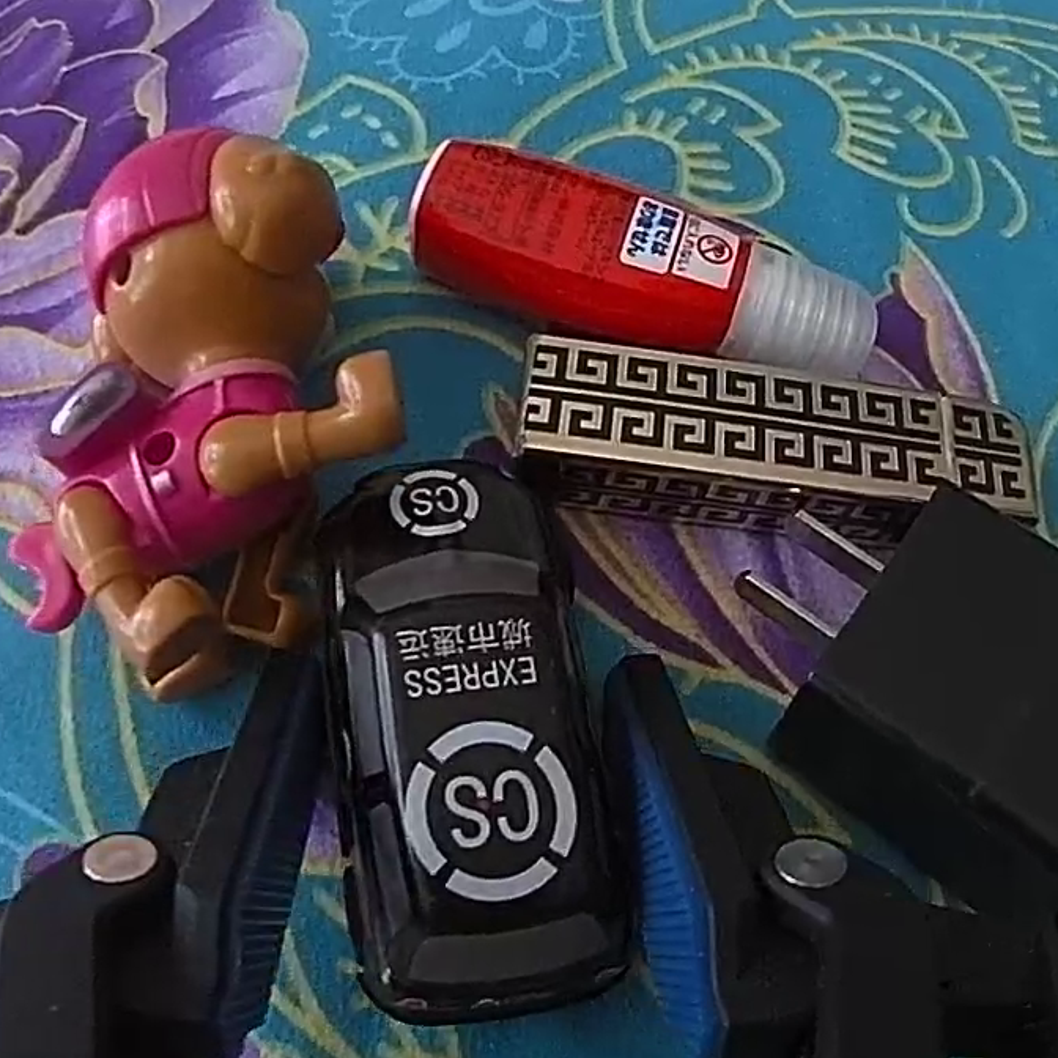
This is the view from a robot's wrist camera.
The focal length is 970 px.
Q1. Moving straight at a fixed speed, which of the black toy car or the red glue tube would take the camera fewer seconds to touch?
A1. the black toy car

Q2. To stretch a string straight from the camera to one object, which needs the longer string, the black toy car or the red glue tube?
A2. the red glue tube

